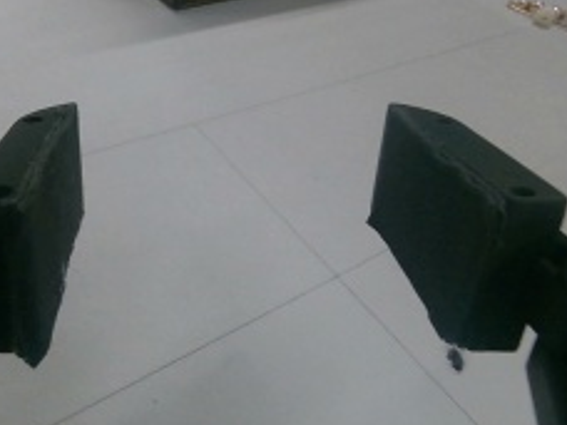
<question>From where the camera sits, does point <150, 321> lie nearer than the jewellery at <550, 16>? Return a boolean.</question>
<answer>true</answer>
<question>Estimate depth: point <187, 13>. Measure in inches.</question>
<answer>Somewhere near 11.8 in.</answer>
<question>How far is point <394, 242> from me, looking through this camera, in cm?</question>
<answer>It's 11.2 cm away.</answer>
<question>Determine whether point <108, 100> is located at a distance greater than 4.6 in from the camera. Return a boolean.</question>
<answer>true</answer>
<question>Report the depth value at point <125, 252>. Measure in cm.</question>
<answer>The camera is 17.4 cm from point <125, 252>.</answer>
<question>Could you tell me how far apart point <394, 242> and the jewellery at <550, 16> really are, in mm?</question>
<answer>Roughly 367 mm.</answer>
